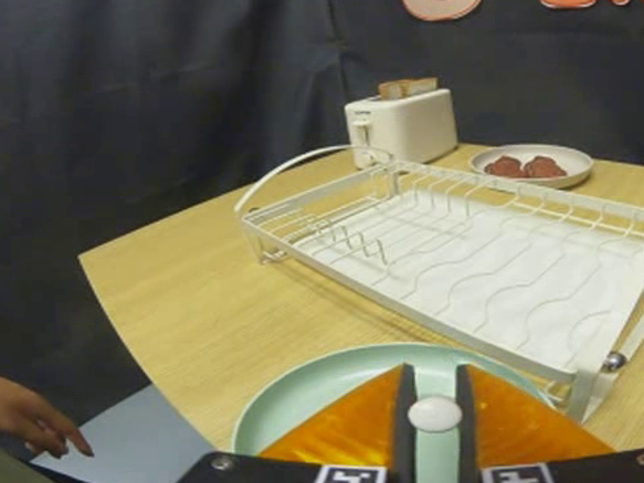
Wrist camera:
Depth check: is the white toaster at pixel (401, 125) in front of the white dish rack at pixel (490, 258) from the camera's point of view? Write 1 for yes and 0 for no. 0
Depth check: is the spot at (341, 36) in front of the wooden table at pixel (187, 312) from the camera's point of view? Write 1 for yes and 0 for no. 0
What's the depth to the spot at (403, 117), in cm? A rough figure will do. The camera is 68 cm from the spot at (403, 117).
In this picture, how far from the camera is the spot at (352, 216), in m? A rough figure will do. 0.60 m.
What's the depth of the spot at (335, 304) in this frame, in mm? It's roughly 423 mm from the lens.
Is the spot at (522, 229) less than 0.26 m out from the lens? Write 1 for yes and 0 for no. 0
